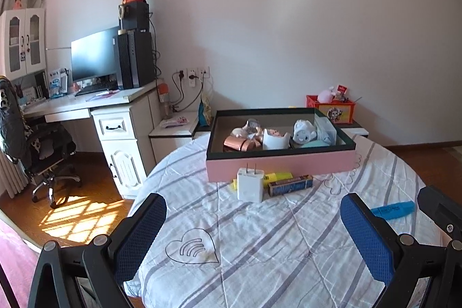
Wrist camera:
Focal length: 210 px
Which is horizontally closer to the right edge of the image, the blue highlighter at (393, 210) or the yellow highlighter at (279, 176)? the blue highlighter
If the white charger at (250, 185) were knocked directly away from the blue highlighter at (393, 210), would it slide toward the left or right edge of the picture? left
